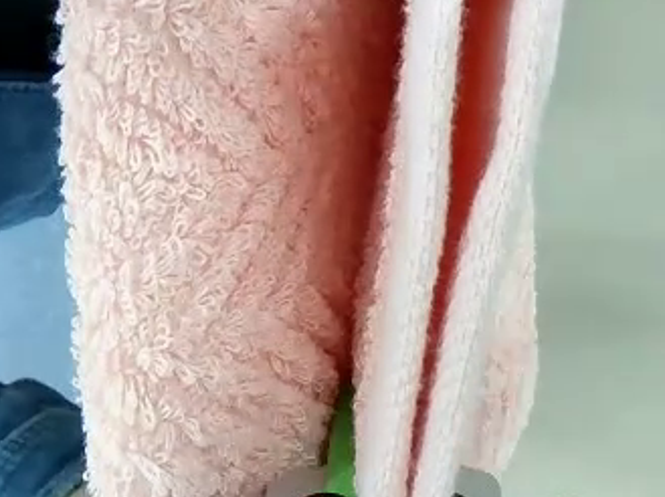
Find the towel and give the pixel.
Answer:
(310, 132)

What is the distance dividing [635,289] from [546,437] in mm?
146

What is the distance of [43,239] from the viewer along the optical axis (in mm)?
1782

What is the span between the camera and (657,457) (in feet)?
1.811

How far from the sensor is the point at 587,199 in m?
0.519

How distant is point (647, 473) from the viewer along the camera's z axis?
21.97 inches

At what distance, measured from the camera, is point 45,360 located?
6.186ft

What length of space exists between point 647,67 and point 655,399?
0.261m

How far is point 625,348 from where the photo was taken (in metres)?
0.538

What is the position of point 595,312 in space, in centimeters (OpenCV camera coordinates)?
(20.1, 5.0, 53.8)

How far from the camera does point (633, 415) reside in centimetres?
54.9

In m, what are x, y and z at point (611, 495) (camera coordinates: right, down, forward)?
(0.235, 0.214, 0.572)

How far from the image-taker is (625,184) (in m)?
0.507
